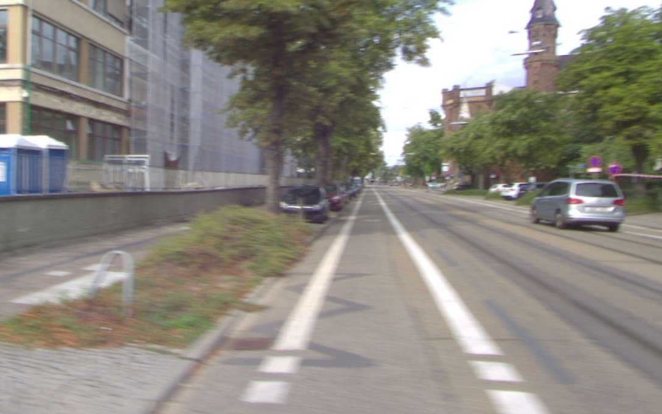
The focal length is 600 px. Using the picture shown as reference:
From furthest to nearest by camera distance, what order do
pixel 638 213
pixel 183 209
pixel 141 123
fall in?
1. pixel 141 123
2. pixel 638 213
3. pixel 183 209

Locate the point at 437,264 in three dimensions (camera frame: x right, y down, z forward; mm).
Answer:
(1947, 1041, 11722)

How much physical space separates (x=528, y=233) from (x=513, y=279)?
36.0 feet

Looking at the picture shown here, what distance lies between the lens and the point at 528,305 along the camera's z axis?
26.9 ft

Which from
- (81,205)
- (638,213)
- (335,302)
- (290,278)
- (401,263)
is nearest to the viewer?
(335,302)

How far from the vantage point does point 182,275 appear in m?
8.68

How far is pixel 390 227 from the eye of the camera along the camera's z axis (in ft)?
71.3

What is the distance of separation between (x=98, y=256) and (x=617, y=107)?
29404 mm

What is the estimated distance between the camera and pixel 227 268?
30.6 feet

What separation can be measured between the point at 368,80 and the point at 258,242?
54.6ft

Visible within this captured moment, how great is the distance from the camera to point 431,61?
84.0ft

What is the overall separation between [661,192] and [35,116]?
1774 inches

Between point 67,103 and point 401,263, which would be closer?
point 401,263

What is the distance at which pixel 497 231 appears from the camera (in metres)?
20.7

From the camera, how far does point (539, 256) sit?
45.6 feet

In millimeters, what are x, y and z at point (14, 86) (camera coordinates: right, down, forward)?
(-14316, -5241, 25106)

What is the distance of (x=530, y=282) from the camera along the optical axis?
32.8 feet

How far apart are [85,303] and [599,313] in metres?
6.13

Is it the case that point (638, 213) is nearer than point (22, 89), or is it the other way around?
point (22, 89)

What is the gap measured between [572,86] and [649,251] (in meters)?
21.2

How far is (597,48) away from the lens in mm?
35876

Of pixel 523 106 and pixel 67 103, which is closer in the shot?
pixel 67 103

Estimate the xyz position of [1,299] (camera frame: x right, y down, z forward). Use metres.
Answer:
(-4.03, 1.10, 6.83)
